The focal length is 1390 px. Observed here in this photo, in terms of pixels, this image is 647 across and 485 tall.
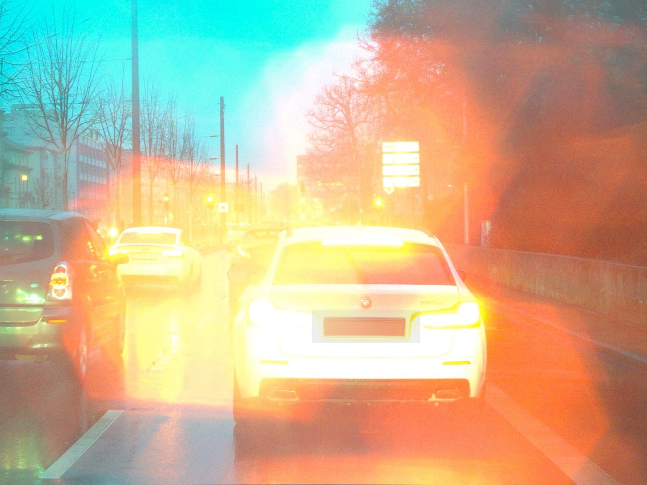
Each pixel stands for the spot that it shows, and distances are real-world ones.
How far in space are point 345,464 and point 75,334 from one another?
3.50 metres

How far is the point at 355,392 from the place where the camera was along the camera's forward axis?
9176 millimetres

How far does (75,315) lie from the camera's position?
38.3 ft

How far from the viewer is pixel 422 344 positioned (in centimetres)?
924

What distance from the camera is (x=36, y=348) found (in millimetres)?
11644

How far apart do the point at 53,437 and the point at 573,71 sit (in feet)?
84.7

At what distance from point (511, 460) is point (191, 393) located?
2.13m

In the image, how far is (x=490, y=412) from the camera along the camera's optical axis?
9.19 m

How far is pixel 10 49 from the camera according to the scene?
25.0 m

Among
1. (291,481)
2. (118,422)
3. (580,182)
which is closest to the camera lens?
(291,481)

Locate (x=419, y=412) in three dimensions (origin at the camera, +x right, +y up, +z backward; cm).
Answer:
(64, -112, -924)

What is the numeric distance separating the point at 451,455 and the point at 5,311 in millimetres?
4365

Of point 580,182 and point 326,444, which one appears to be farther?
point 580,182

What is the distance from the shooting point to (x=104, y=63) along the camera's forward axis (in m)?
35.7

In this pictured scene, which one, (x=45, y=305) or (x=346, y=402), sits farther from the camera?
(x=45, y=305)

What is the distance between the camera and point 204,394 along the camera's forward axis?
9114 millimetres

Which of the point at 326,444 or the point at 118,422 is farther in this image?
the point at 118,422

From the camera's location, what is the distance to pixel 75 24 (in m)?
35.5

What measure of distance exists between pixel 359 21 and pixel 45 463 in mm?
56818

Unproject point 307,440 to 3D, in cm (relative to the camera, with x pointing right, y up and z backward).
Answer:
(-10, -129, -908)

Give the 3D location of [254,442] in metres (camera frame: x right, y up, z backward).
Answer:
(-0.46, -1.32, -9.20)

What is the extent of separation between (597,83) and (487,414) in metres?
22.0

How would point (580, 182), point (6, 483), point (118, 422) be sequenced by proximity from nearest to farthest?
1. point (118, 422)
2. point (6, 483)
3. point (580, 182)
